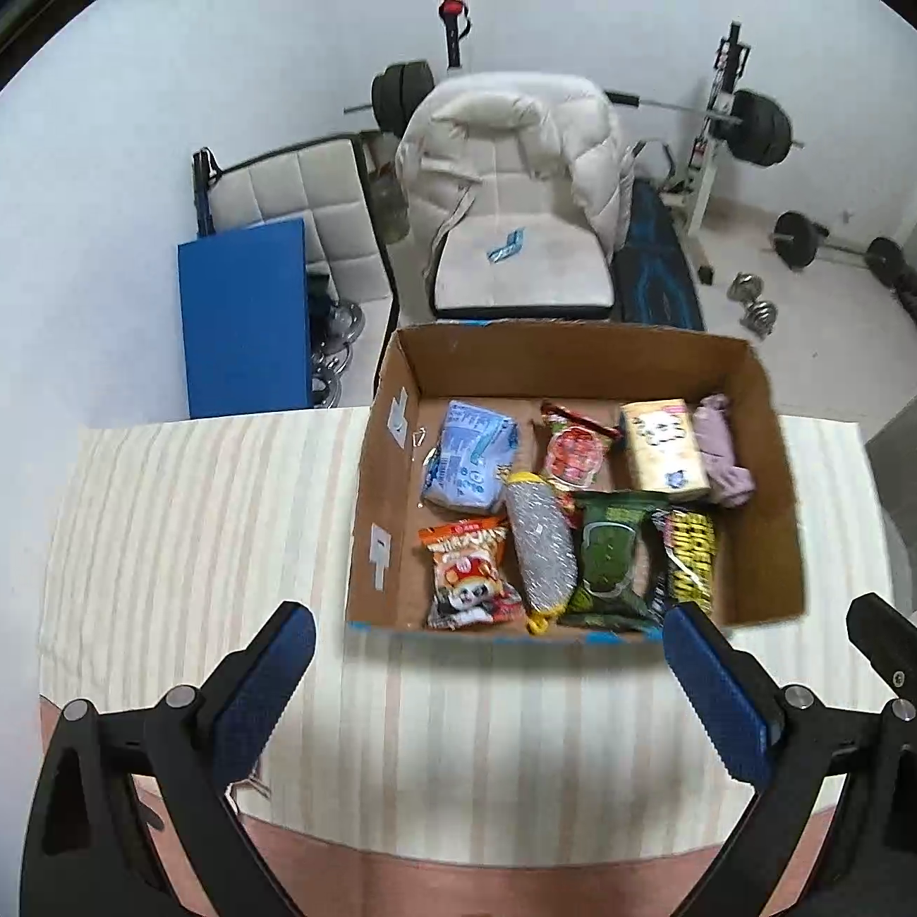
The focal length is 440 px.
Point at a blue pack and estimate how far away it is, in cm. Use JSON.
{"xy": [467, 466], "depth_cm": 37.0}
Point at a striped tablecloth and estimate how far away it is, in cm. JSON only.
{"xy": [202, 523], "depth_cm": 41.8}
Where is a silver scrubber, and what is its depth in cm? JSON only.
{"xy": [541, 551], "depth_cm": 33.1}
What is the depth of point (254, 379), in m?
0.759
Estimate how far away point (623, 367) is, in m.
0.384
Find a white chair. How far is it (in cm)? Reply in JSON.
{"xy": [566, 268], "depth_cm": 93.1}
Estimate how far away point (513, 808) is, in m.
0.294
